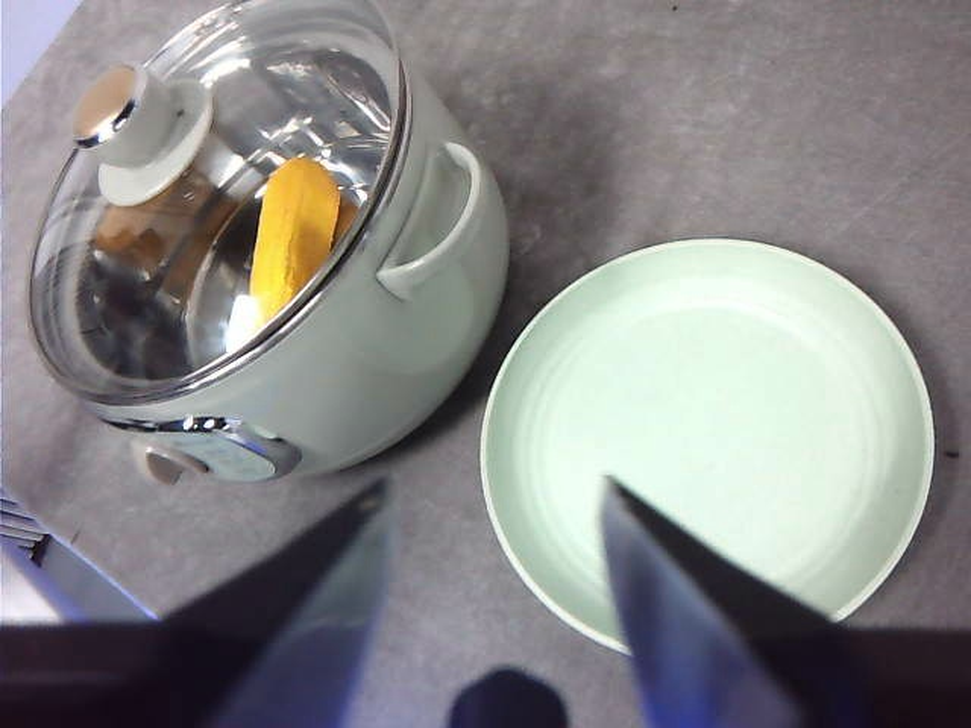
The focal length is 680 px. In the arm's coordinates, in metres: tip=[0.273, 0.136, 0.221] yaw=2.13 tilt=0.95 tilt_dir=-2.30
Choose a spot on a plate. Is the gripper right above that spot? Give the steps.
Plate: pixel (722, 375)
Going straight down, the gripper lands at: (661, 646)
Error right in the image ≈ 0.047 m
Error up in the image ≈ 0.122 m
Image right, in the arm's axes = (cos(yaw), sin(yaw)) = (cos(2.13), sin(2.13)) = (-0.531, 0.848)
Image up, in the arm's axes = (-sin(yaw), cos(yaw)) = (-0.848, -0.531)
Move = error right · image right + error up · image up = 0.047 · (-0.531, 0.848) + 0.122 · (-0.848, -0.531) = (-0.128, -0.025) m
Goal = tip + move = (0.273, 0.136) + (-0.128, -0.025) = (0.145, 0.111) m
Distance to move = √((-0.128)² + (-0.025)²) = 0.130 m
Lined up (within 0.02 m)? 0.130 ≥ 0.02, so no
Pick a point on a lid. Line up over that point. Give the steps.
Lid: pixel (157, 291)
Going straight down, the gripper lands at: (661, 646)
Error right in the image ≈ -0.284 m
Error up in the image ≈ 0.212 m
Image right, in the arm's axes = (cos(yaw), sin(yaw)) = (cos(2.13), sin(2.13)) = (-0.531, 0.848)
Image up, in the arm's axes = (-sin(yaw), cos(yaw)) = (-0.848, -0.531)
Move = error right · image right + error up · image up = -0.284 · (-0.531, 0.848) + 0.212 · (-0.848, -0.531) = (-0.029, -0.353) m
Goal = tip + move = (0.273, 0.136) + (-0.029, -0.353) = (0.244, -0.217) m
Distance to move = √((-0.029)² + (-0.353)²) = 0.354 m
Lined up already (within 0.02 m)? 0.354 ≥ 0.02, so no
